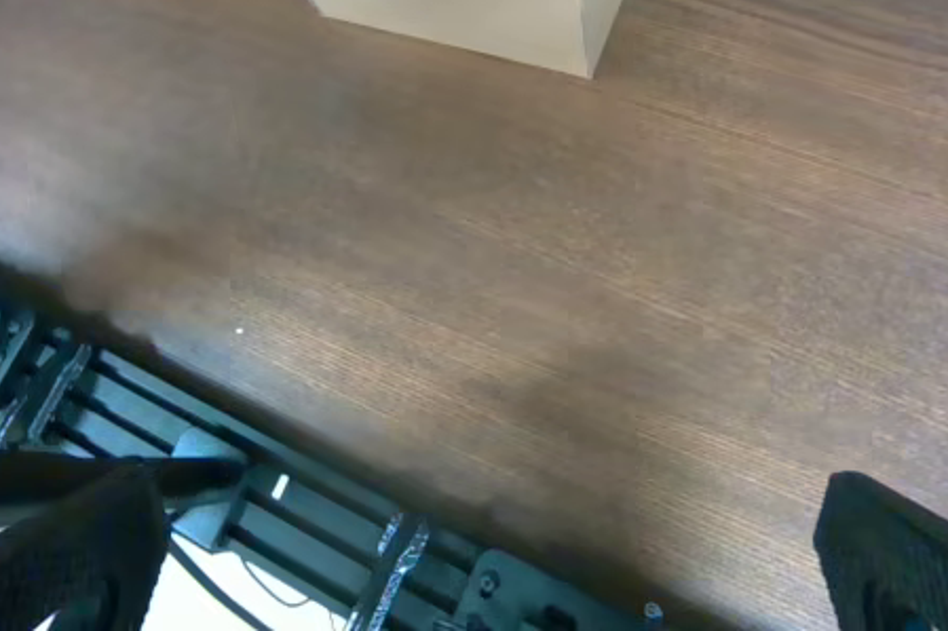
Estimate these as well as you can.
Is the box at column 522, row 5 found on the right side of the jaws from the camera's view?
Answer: yes
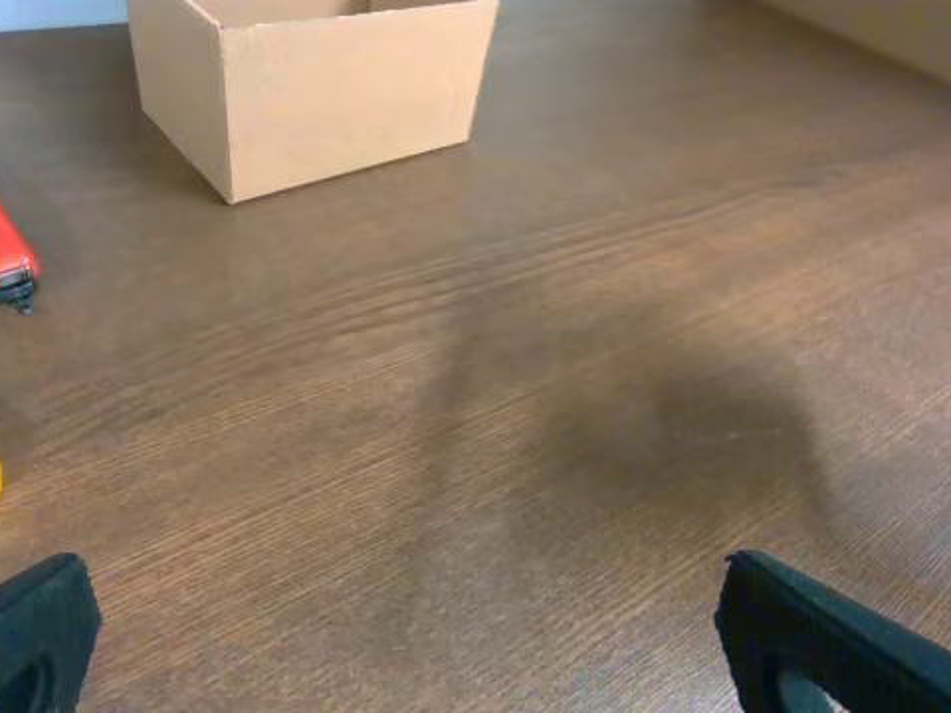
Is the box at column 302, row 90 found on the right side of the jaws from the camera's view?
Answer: no
